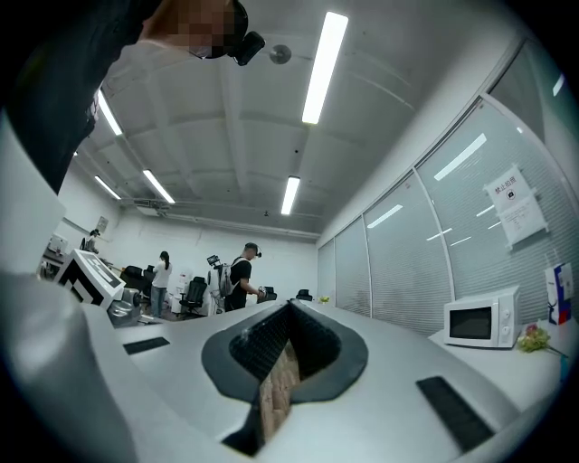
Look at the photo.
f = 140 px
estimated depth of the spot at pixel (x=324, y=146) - 2.246m
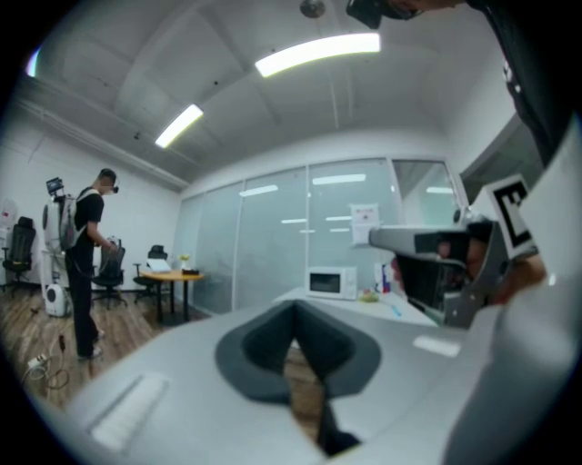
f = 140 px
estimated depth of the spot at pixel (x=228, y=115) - 1.905m
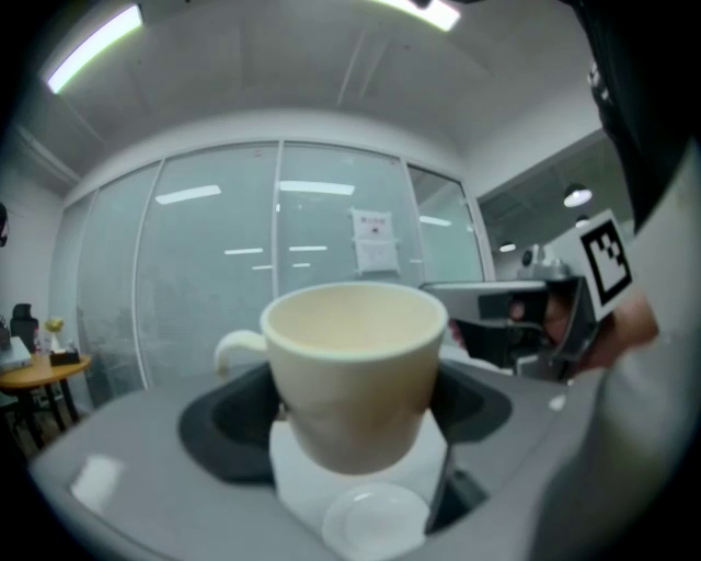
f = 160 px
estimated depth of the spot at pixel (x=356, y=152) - 1.187m
